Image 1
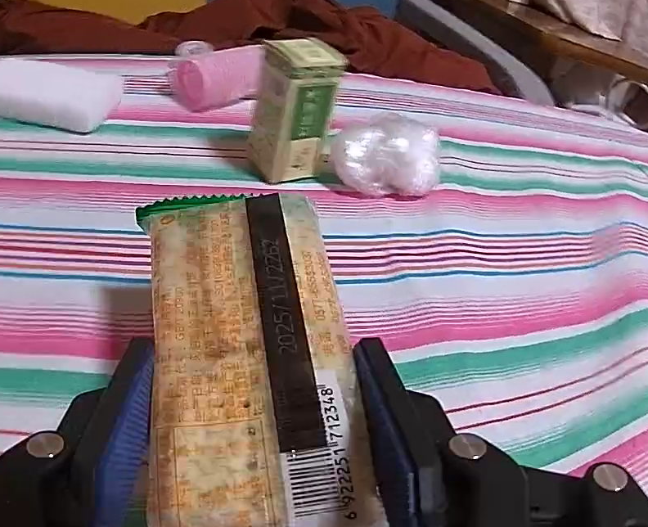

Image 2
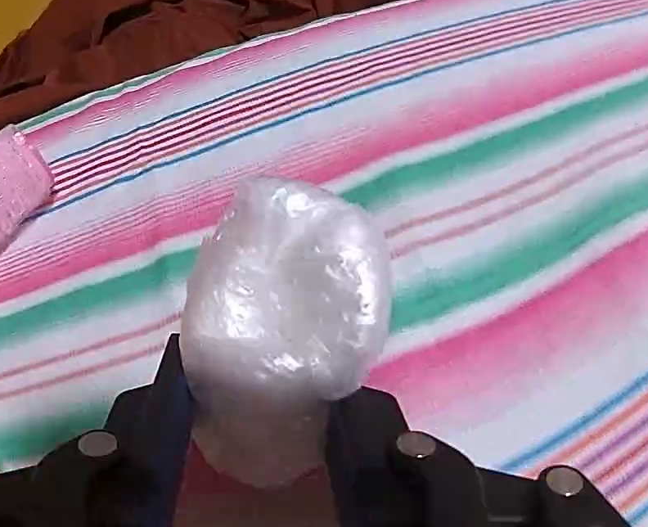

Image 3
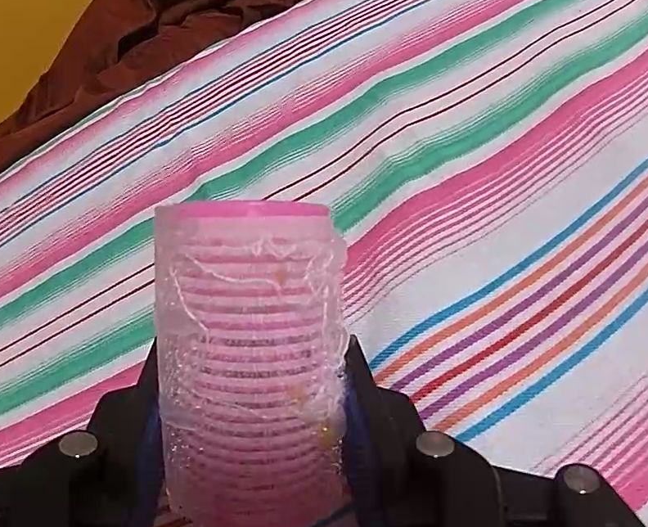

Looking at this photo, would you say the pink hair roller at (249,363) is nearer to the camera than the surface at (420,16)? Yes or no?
Yes.
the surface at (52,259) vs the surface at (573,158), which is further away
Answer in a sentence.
The surface at (52,259) is further away.
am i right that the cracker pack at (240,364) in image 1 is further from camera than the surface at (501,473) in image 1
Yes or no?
Yes.
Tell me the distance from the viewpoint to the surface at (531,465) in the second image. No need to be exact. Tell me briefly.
Depth: 110 mm.
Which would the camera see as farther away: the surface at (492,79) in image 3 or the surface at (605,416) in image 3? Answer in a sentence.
The surface at (492,79) in image 3 lies farther out.
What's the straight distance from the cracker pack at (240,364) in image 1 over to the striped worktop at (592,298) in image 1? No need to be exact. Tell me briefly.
Roughly 216 mm in a straight line.
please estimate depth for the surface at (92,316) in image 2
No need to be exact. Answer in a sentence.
That's 151 mm.
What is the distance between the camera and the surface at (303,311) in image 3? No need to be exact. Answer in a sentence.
That's 93 mm.
